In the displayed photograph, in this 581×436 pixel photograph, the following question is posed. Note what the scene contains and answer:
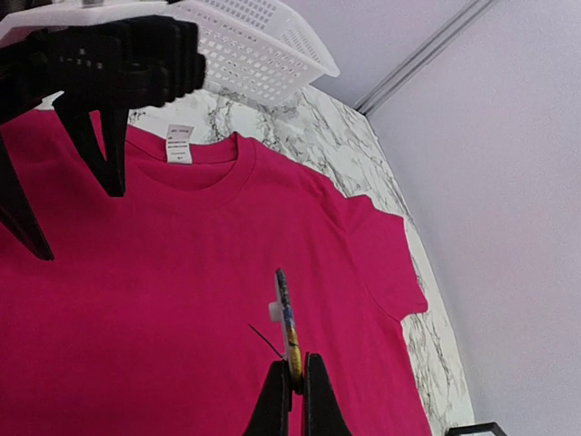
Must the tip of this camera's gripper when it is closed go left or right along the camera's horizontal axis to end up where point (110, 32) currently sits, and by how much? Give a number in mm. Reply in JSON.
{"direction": "left", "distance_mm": 48}

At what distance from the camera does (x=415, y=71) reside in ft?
2.091

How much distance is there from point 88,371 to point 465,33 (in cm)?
82.3

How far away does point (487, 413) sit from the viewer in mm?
367

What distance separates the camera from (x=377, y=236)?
0.426 meters

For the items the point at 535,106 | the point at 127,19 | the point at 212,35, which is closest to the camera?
the point at 127,19

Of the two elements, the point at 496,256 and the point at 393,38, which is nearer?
the point at 496,256

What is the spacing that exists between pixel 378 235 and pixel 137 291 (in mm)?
331

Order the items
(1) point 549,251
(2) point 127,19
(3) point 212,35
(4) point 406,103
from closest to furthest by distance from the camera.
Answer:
(2) point 127,19 < (3) point 212,35 < (1) point 549,251 < (4) point 406,103

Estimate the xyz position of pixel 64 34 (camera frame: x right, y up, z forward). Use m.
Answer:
(-0.067, 0.056, 0.068)

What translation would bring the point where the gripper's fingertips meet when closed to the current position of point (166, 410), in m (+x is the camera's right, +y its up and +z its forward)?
(-0.075, -0.072, 0.070)

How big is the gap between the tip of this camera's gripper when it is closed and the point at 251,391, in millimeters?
140

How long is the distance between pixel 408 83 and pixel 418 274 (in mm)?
456

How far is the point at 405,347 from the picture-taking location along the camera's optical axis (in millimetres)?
330

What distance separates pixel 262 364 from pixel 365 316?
0.147 m

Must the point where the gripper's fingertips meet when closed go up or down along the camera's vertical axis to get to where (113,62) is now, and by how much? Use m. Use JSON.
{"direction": "up", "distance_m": 0.093}

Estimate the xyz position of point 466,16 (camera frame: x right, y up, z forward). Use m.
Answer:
(0.413, 0.449, 0.522)

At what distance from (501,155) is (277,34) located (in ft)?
1.512

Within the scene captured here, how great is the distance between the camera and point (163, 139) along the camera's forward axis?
28.1 cm

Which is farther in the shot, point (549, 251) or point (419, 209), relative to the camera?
point (419, 209)

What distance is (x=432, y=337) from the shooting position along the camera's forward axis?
1.298ft

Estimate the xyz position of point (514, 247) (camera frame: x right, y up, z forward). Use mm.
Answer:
(378, -51, 414)

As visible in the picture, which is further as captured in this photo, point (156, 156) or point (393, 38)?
point (393, 38)

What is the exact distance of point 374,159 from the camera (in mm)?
583

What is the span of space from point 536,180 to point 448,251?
0.675 feet

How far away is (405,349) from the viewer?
1.079ft

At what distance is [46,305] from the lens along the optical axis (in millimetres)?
150
